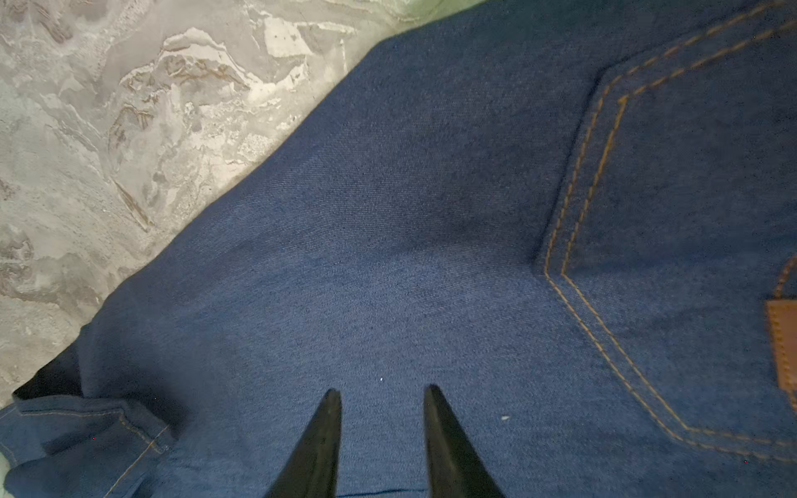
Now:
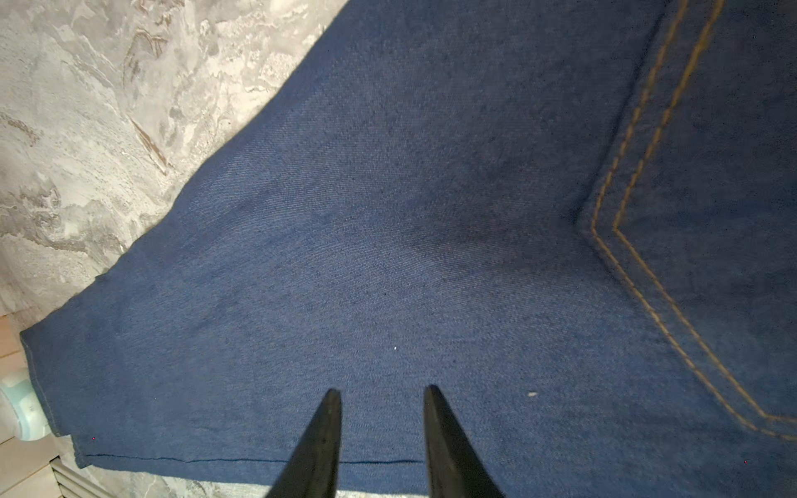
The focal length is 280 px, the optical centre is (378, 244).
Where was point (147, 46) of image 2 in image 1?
[133, 119]
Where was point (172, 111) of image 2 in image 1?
[155, 176]
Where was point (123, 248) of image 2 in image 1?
[99, 299]
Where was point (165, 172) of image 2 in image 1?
[146, 229]
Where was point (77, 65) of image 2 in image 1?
[62, 130]
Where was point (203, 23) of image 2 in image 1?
[188, 104]
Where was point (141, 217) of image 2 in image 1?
[119, 270]
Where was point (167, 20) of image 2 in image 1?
[154, 99]
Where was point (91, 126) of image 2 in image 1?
[73, 183]
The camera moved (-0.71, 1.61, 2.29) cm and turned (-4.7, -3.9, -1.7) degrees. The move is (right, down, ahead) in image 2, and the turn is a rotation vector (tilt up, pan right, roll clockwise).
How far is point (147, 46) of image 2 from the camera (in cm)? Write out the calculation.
Same point in image 1: (133, 119)
Lens distortion: small, but non-square pixels can throw off triangulation
Estimated depth ≈ 20.0 cm
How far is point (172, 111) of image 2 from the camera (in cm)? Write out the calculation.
Same point in image 1: (155, 176)
Lens distortion: small, but non-square pixels can throw off triangulation
Estimated depth ≈ 20.3 cm
